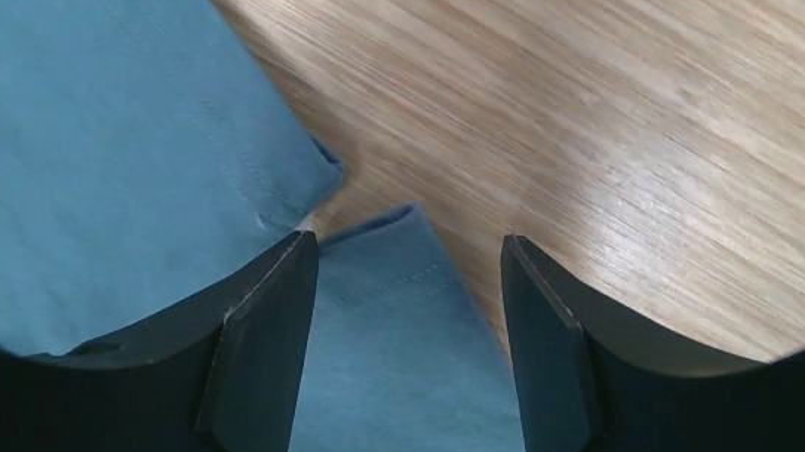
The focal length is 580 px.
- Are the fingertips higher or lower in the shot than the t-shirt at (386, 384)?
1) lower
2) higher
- 2)
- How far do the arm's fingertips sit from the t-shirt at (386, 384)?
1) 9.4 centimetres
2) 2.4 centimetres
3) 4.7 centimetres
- 3)
